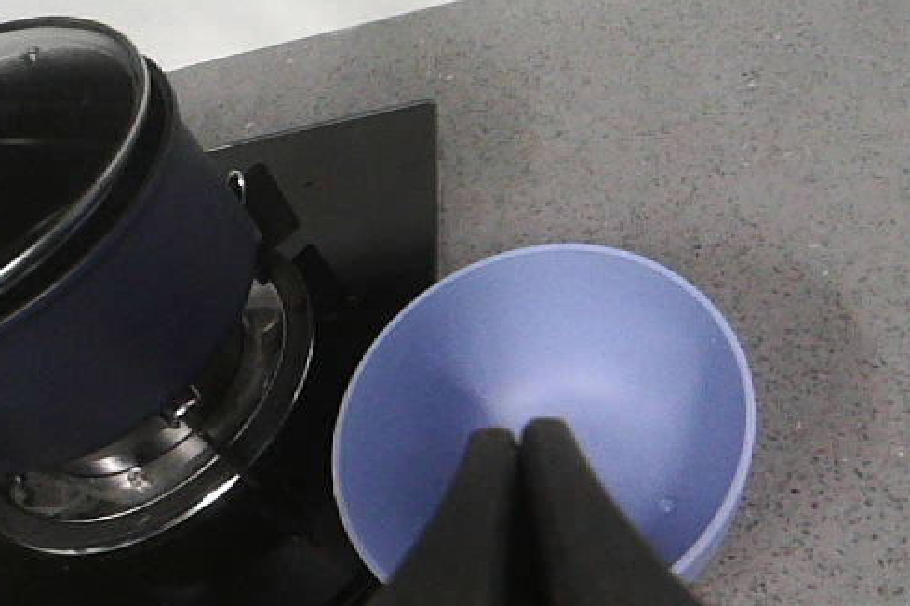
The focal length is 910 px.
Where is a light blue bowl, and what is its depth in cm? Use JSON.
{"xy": [592, 337], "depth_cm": 39.6}
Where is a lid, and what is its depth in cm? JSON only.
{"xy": [34, 114], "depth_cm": 35.8}
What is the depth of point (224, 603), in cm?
37.3
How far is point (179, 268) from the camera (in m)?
0.346
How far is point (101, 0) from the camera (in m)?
0.593
